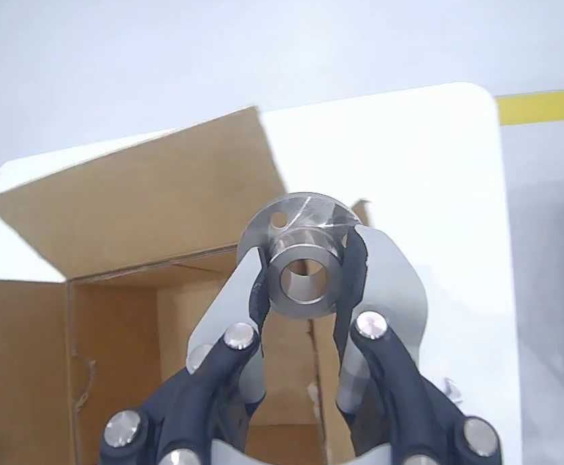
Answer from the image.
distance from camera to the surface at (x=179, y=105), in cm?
143.0 centimeters

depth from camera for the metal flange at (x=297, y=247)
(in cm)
12.2 centimeters

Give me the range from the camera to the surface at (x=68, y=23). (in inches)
71.3 inches

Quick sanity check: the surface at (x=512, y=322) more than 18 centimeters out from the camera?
yes

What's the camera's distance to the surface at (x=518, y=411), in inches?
13.5 inches

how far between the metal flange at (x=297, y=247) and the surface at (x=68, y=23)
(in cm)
233.8 centimeters

